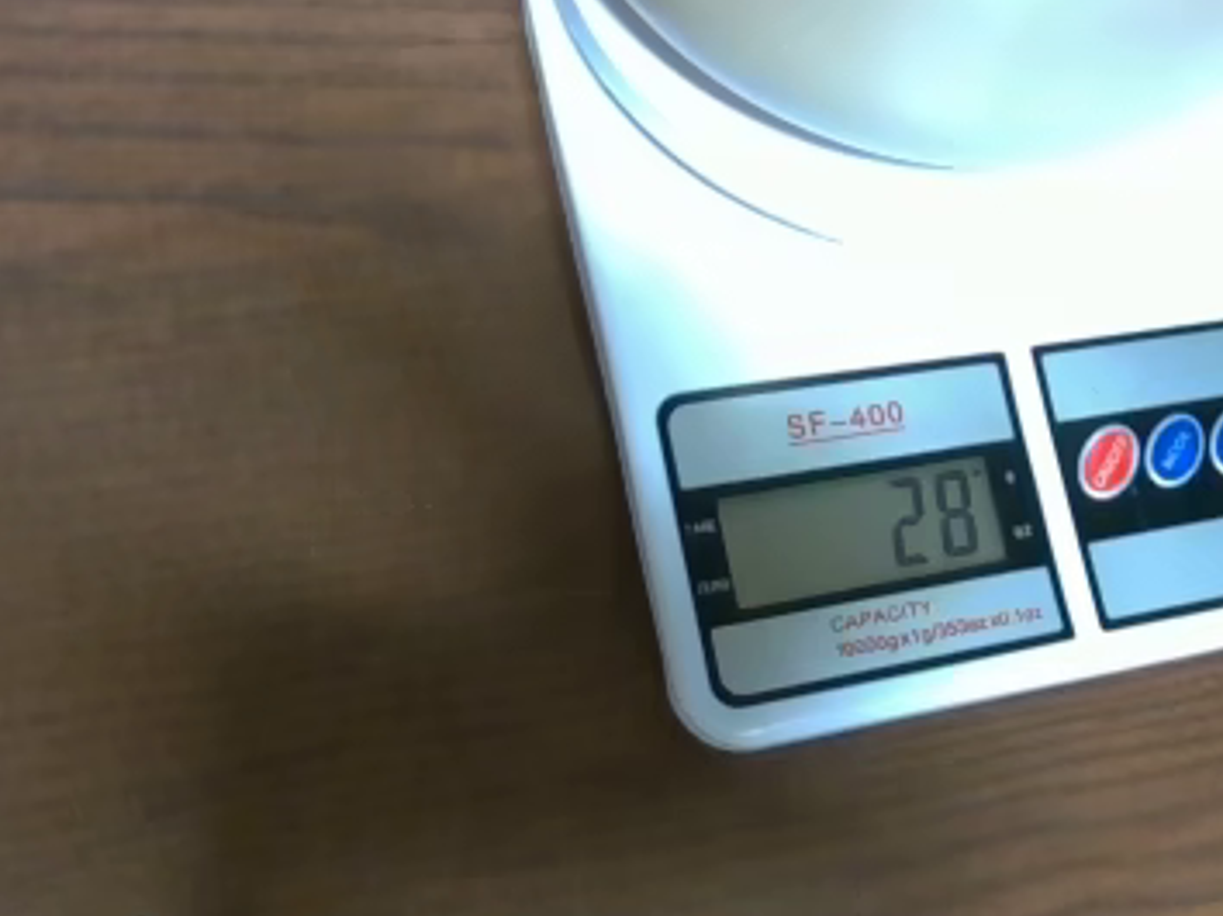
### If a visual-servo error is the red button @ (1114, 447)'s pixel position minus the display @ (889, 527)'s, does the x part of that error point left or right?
Right.

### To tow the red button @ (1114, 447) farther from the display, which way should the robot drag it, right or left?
Right.

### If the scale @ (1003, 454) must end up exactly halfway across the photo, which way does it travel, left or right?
Left.

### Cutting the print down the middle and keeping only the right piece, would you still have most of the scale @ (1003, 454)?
Yes.

